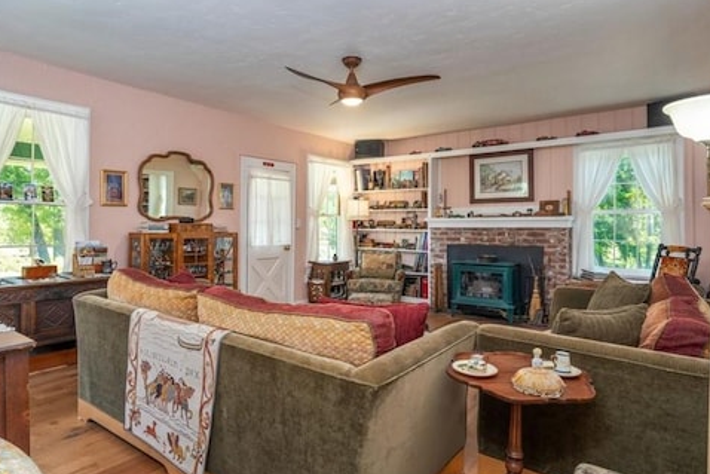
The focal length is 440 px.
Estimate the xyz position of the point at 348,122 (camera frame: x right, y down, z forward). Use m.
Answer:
(-0.11, -1.54, 6.01)

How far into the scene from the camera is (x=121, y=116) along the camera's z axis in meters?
4.34

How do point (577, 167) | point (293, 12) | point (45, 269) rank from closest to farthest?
point (293, 12)
point (45, 269)
point (577, 167)

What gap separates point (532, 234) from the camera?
5843mm

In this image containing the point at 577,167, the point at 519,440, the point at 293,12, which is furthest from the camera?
the point at 577,167

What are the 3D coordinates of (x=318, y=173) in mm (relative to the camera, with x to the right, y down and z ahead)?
(-580, -975, 6779)

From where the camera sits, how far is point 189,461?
1.90 m

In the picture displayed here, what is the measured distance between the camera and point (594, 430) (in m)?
1.89

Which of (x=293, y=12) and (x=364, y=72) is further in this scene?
(x=364, y=72)

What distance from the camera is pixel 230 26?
311 centimetres

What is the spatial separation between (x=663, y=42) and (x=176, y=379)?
164 inches

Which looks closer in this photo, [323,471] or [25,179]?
[323,471]

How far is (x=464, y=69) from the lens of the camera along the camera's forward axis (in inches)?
159

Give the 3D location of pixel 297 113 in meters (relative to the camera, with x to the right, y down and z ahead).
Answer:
(-0.73, -1.53, 5.49)

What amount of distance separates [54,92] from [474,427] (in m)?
4.40

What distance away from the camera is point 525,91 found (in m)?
4.74

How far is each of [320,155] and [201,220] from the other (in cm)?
234

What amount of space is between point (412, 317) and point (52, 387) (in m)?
2.87

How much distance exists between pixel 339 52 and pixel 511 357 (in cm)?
270

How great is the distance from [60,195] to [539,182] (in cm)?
555

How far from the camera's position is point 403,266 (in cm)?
701

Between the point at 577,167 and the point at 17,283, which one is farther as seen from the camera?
the point at 577,167

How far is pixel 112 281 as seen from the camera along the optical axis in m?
2.58
